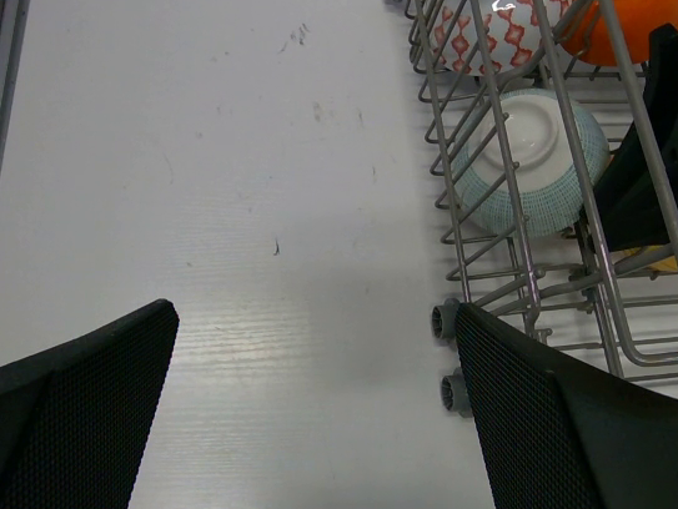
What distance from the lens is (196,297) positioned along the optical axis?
14.81 inches

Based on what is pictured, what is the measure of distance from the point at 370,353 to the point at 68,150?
0.30 m

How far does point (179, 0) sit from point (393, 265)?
0.32 meters

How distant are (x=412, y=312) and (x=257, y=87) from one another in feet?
0.79

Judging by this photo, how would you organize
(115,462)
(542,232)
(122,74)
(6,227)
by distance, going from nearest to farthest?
(115,462) < (542,232) < (6,227) < (122,74)

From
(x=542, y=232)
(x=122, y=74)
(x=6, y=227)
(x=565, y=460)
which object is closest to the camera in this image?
(x=565, y=460)

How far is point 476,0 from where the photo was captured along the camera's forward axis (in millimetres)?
289

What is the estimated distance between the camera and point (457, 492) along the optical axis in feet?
1.16

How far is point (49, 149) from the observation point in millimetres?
401

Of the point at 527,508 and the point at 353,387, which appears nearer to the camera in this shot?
the point at 527,508

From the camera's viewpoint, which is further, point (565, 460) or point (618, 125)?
point (618, 125)

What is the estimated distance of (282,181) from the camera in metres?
0.41

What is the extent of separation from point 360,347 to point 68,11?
0.40 m

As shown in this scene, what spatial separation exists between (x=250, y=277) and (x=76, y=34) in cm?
28.1

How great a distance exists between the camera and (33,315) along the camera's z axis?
359mm

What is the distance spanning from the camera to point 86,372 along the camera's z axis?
9.6cm

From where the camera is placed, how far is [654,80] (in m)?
0.27

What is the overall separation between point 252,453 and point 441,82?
1.166 feet

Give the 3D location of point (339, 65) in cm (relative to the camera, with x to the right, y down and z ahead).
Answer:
(0.0, -17.7, 45.6)

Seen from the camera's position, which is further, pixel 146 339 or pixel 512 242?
pixel 512 242

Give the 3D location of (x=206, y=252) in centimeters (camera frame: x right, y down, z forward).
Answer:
(-10.5, -0.1, 38.8)

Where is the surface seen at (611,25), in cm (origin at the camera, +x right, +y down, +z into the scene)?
(10.6, -8.9, 19.0)

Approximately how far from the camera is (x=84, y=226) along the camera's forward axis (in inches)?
15.12
